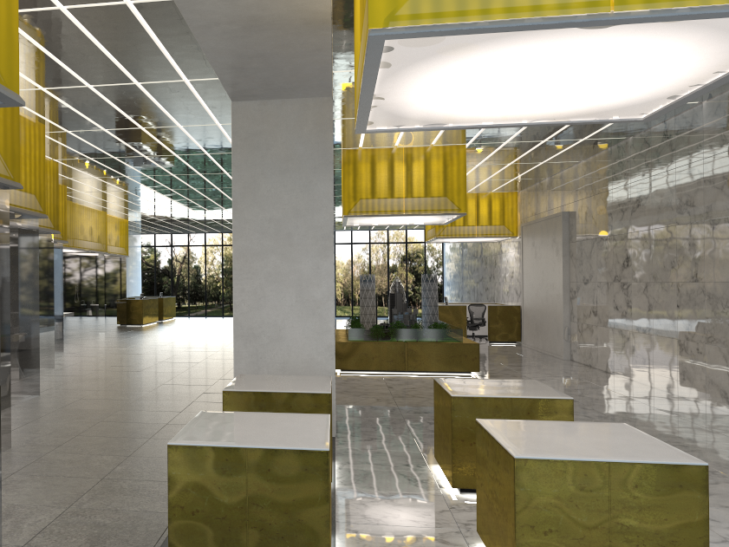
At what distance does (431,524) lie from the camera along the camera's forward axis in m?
7.75

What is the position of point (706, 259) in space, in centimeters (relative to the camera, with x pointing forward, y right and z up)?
(1628, 641, 26)

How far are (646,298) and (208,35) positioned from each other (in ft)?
44.9

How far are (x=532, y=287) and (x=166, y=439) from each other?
19.5 meters

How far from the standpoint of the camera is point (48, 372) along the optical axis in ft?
61.6

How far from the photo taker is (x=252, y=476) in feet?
18.9

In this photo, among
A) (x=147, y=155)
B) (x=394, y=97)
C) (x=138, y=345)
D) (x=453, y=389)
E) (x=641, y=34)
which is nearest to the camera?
(x=641, y=34)

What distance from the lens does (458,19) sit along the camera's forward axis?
5.25 metres

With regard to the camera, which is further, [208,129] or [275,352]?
[208,129]

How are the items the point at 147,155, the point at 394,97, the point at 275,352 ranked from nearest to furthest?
the point at 394,97 < the point at 275,352 < the point at 147,155

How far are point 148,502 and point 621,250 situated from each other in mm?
15688

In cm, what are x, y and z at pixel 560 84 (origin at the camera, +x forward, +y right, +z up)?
(702, 165, 164)

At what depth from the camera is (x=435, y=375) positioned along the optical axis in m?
20.0

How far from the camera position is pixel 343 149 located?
1978 cm

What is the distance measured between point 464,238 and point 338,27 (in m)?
21.9

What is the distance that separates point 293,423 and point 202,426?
84cm

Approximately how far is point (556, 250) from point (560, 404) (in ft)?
56.3

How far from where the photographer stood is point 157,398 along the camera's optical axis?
15.0 m

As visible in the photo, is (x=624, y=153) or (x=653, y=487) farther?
(x=624, y=153)

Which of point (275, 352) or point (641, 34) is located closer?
point (641, 34)

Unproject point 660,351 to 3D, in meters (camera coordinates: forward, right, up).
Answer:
(18.33, 6.34, -1.74)

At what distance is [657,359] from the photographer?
60.7 ft

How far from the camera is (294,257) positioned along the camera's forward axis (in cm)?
1184
